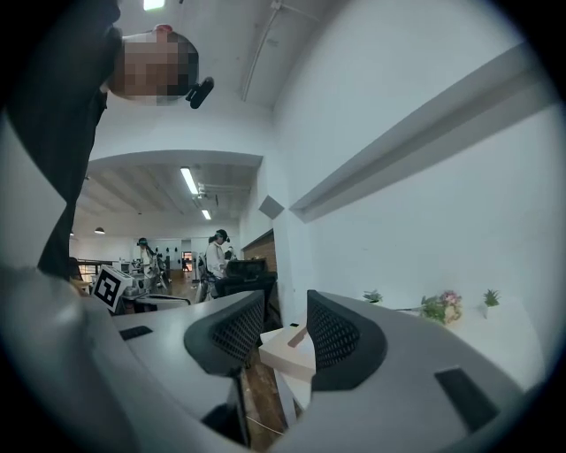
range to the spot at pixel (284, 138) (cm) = 127.3
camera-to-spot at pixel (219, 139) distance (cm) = 122.6
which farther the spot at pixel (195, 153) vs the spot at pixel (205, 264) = spot at pixel (205, 264)
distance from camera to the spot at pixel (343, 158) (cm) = 60.9
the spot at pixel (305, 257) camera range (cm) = 116.9
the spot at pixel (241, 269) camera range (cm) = 94.3
